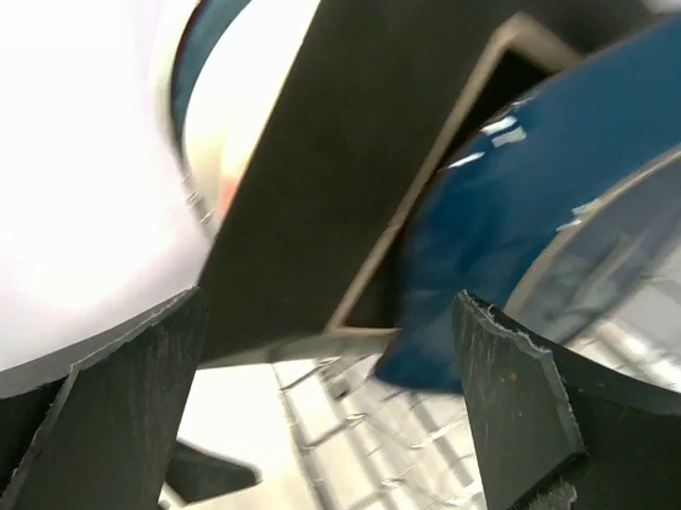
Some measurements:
estimated depth of the surface at x=78, y=217: 758 mm
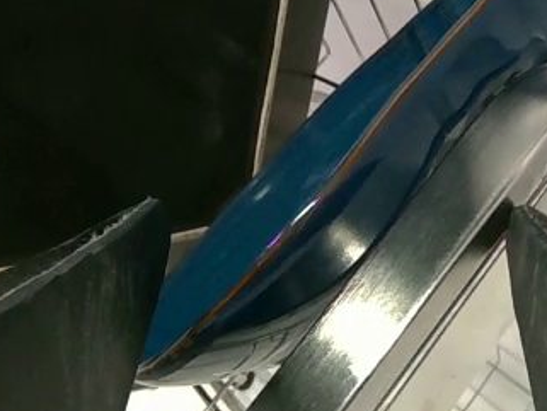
estimated depth of the surface at x=525, y=125: 146 mm
